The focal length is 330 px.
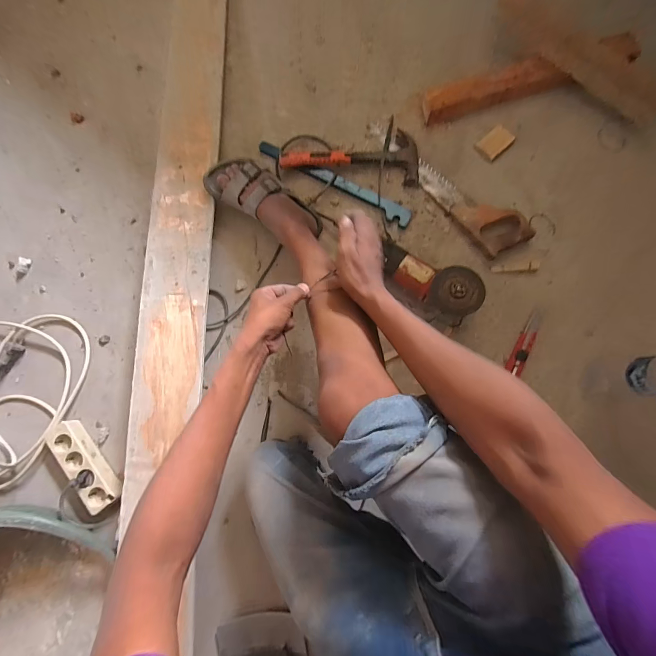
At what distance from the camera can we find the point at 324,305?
0.471 m

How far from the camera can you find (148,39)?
0.853 meters

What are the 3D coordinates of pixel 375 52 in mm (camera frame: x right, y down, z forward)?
(114, -664, 812)

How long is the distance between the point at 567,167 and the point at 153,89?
1008 mm

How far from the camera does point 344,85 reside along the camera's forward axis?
32.00 inches

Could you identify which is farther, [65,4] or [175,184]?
[65,4]

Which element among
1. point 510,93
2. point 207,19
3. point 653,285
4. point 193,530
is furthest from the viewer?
point 207,19

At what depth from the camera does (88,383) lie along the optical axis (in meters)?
0.736

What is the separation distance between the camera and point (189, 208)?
73.2 centimetres

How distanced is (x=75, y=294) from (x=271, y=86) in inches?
27.04

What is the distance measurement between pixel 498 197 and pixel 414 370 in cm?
56.9

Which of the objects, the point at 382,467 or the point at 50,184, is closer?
the point at 382,467

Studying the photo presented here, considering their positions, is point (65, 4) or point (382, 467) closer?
point (382, 467)

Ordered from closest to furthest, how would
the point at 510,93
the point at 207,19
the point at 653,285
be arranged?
the point at 653,285, the point at 510,93, the point at 207,19

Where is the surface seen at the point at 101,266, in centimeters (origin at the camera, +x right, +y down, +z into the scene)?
(-53.7, -14.4, 77.9)

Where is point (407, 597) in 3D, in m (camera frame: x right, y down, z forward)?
(0.091, 0.312, 0.383)

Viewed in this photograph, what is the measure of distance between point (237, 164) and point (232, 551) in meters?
0.800

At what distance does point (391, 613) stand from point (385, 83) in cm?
100.1

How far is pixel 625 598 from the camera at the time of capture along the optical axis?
18.0cm

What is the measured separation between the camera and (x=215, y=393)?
38.2cm

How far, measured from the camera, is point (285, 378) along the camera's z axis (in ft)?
2.351

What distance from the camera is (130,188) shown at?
80.9 cm

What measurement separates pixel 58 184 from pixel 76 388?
0.507 metres
